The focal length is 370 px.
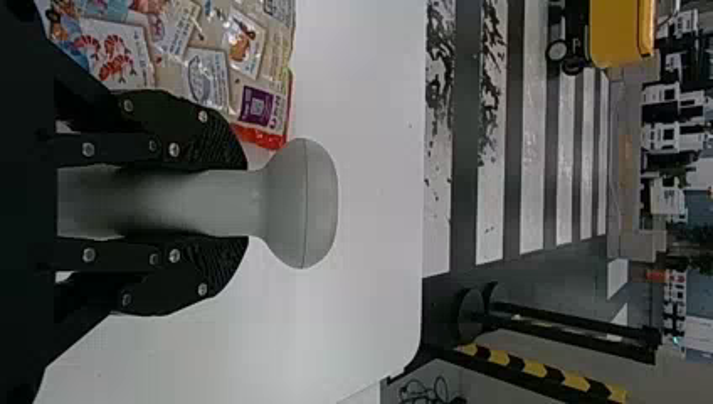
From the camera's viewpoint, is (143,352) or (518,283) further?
(518,283)

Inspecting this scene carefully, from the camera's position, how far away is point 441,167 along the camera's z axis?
1950mm

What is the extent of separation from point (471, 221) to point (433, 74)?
89.6 cm

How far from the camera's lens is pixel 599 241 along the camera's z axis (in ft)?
16.092

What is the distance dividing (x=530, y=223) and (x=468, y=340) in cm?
127.4

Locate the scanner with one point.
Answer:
(303, 204)

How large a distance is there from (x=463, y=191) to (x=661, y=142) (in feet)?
23.795

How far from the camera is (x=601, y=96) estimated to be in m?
4.798

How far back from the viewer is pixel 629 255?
519.2 cm

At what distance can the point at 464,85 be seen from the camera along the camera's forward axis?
2133mm

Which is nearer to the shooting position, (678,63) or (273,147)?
(273,147)

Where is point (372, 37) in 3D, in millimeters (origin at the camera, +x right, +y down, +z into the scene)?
(12, -191, 429)

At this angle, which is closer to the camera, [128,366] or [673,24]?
[128,366]

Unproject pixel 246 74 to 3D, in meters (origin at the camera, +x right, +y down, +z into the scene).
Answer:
(-0.081, -0.088, 0.255)

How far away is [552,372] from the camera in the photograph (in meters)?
1.826

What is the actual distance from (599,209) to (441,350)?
453.3cm

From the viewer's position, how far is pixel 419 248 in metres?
0.505

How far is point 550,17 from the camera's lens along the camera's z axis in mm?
3272
